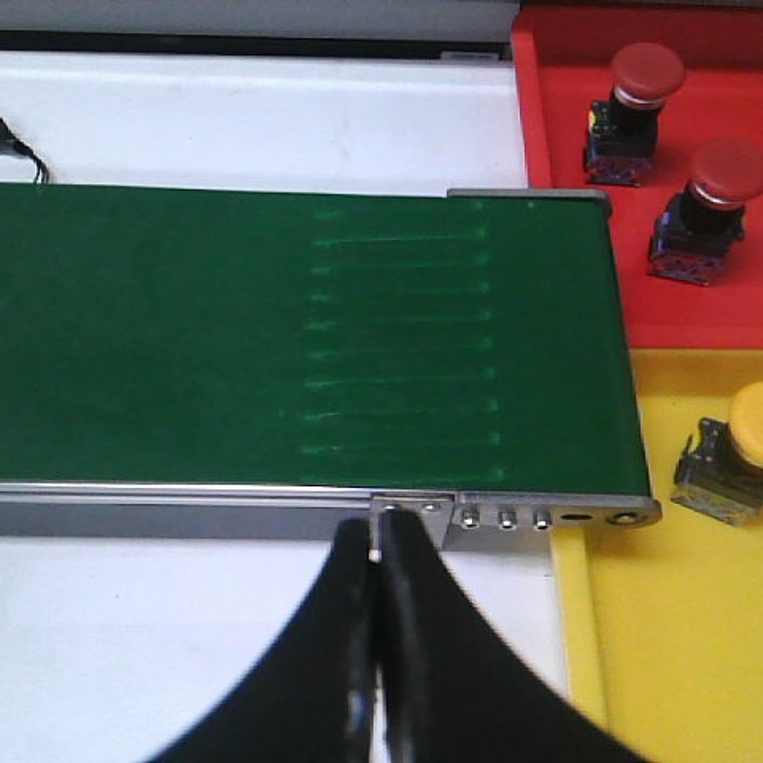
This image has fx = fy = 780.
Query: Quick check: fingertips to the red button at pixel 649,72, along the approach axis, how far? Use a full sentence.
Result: To be level with the red button at pixel 649,72, the gripper must still advance 32.6 cm.
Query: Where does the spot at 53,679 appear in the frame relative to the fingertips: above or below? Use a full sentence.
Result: In the frame, the spot at 53,679 is below the fingertips.
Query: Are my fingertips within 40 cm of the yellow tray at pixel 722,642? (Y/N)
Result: Y.
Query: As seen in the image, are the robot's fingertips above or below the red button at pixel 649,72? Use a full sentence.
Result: In the image, the robot's fingertips are below the red button at pixel 649,72.
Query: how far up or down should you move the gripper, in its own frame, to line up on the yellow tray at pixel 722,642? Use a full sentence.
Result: The up/down offset of the yellow tray at pixel 722,642 from the tool axis, in gripper coordinates, is 15.9 cm down.
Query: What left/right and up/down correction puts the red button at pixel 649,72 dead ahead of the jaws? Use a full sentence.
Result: For a straight-on approach to the red button at pixel 649,72, shift the end effector 14.0 cm right and 7.0 cm up.
